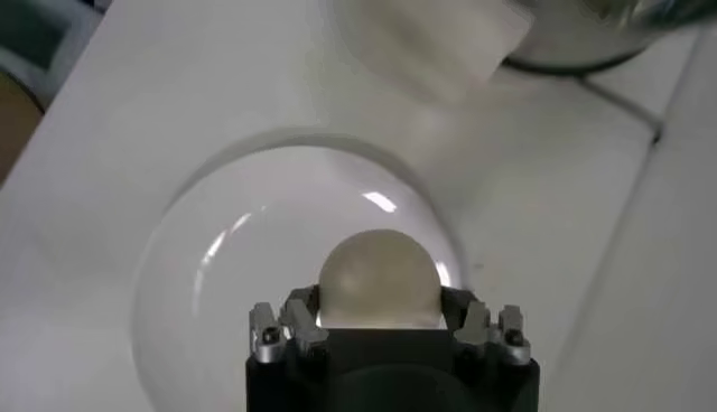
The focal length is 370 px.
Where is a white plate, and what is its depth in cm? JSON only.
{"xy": [248, 235], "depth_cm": 36.1}
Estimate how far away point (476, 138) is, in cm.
41.4
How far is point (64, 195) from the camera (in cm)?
33.1
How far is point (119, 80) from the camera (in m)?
0.339
